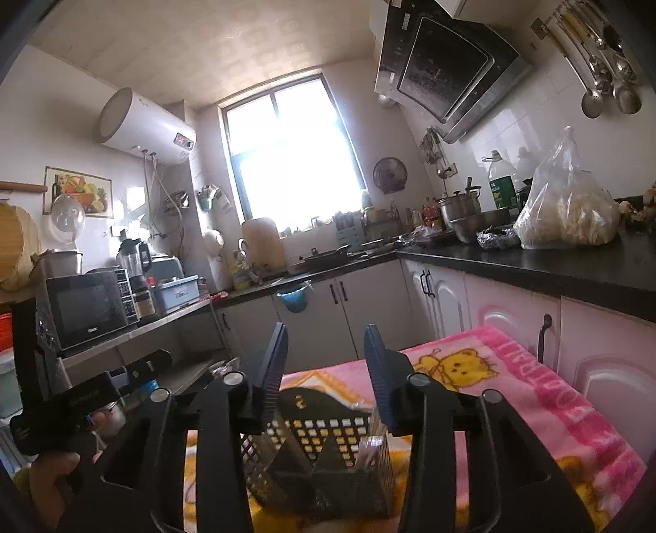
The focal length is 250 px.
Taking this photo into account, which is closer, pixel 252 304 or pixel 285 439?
pixel 285 439

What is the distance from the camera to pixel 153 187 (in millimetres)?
1506

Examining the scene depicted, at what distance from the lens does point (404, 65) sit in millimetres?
911

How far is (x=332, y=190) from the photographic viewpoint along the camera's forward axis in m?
2.100

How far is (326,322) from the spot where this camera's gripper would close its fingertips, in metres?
1.449

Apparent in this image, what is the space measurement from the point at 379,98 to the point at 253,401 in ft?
7.875

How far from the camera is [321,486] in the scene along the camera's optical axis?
0.179 metres

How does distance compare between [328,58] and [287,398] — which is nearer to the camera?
[287,398]

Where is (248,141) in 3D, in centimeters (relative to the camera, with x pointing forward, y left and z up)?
(217.2, 76.3, 126.4)

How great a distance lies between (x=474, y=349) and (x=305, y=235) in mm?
1773

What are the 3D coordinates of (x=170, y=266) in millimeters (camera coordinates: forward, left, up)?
(1499, 1069, 22)

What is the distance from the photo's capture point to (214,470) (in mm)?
42

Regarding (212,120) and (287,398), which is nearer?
(287,398)

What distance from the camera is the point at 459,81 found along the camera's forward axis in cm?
77.7

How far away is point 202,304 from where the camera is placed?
145.0 centimetres

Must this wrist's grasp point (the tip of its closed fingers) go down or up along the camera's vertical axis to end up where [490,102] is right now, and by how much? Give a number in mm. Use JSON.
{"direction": "up", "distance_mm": 768}

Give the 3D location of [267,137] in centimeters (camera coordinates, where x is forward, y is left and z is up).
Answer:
(215.0, 56.6, 128.4)

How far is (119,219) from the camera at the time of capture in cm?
122.9

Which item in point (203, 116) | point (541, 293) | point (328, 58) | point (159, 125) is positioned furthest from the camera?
point (203, 116)

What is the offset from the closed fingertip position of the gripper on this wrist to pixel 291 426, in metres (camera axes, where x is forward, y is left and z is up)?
(0.125, 0.042, -0.149)

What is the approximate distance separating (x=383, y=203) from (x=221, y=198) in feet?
4.657

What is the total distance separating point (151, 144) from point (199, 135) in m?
0.862

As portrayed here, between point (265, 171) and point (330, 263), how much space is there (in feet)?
3.771

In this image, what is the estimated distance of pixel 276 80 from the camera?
1978 mm

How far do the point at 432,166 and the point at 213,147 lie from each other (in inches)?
78.71

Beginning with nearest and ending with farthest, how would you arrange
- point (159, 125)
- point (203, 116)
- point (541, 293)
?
point (541, 293)
point (159, 125)
point (203, 116)

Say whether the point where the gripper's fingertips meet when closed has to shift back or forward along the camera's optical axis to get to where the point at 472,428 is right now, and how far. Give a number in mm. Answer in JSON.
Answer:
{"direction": "back", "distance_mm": 70}
